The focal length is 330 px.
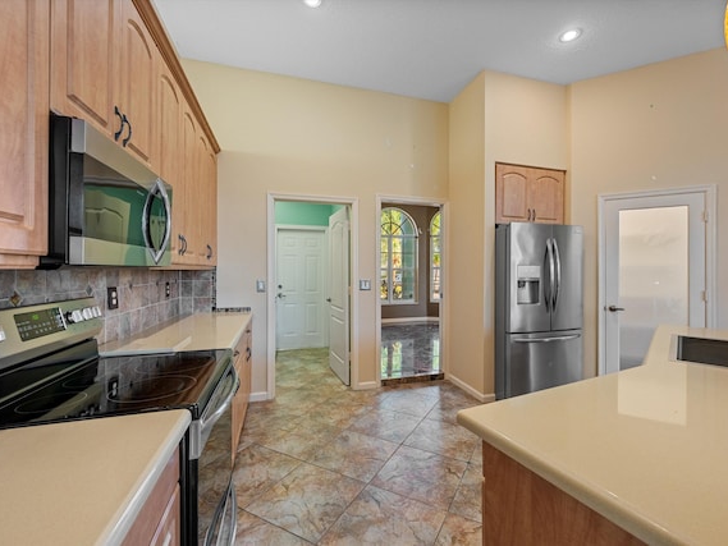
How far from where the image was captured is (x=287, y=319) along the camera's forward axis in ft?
17.2

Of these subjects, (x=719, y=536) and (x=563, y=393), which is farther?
(x=563, y=393)

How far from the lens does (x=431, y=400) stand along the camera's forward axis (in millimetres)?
3213

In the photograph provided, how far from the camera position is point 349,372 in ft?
11.7

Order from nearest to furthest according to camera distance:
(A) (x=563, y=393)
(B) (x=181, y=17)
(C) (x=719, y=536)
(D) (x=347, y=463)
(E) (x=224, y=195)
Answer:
(C) (x=719, y=536)
(A) (x=563, y=393)
(D) (x=347, y=463)
(B) (x=181, y=17)
(E) (x=224, y=195)

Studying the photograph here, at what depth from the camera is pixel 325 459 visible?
7.38 ft

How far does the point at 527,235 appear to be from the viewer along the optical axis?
3003 millimetres

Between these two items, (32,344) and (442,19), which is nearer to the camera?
(32,344)

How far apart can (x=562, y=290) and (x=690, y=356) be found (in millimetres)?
1357

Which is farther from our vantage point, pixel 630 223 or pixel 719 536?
pixel 630 223

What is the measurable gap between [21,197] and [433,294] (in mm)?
7270

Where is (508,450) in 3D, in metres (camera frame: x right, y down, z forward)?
(0.33, 0.40, 0.72)

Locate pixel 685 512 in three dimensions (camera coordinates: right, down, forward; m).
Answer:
(0.51, 0.38, 0.49)

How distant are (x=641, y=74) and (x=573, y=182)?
3.56ft

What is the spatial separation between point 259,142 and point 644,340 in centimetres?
420

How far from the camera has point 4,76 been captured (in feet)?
2.63

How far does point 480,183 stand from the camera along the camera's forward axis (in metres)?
3.20

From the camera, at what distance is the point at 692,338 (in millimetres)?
1745

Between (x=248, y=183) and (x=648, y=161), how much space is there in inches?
150

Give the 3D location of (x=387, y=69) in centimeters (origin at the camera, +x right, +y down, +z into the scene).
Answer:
(24, -198, 319)

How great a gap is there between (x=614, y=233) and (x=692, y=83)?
55.3 inches

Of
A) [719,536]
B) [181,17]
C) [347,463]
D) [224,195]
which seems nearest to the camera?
[719,536]

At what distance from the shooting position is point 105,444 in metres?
0.80
